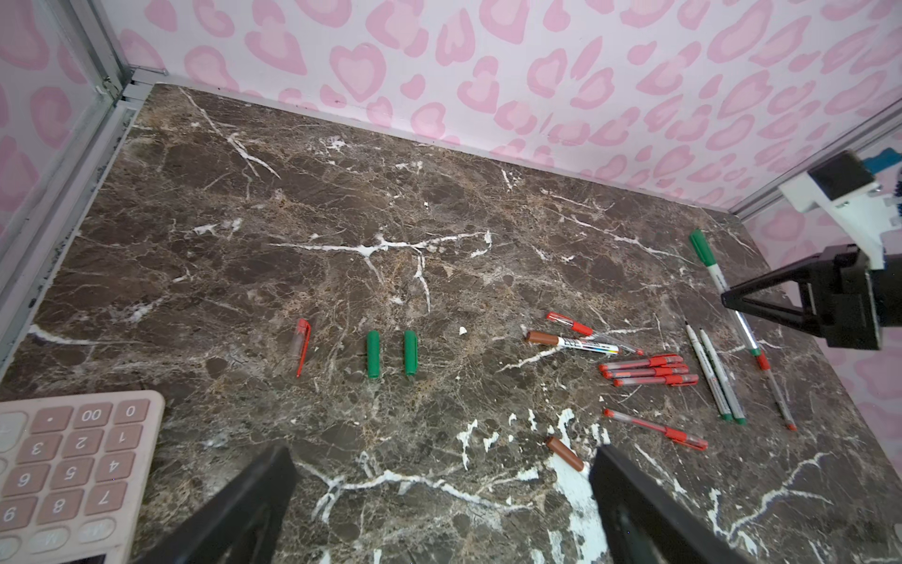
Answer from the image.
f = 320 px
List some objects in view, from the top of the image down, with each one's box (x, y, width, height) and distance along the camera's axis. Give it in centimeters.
1. red pen: [289, 319, 22, 58]; 30.3 cm
2. green marker cap: [367, 330, 13, 48]; 31.7 cm
3. green marker cap: [404, 330, 14, 46]; 33.0 cm
4. brown marker cap: [526, 331, 33, 15]; 38.2 cm
5. brown marker: [526, 331, 94, 24]; 38.3 cm
6. red pen: [613, 374, 85, 13]; 43.4 cm
7. red pen cap: [664, 374, 35, 12]; 42.8 cm
8. red pen: [603, 409, 105, 41]; 39.0 cm
9. red pen cap: [665, 427, 43, 24]; 39.0 cm
10. brown marker: [545, 436, 39, 36]; 32.9 cm

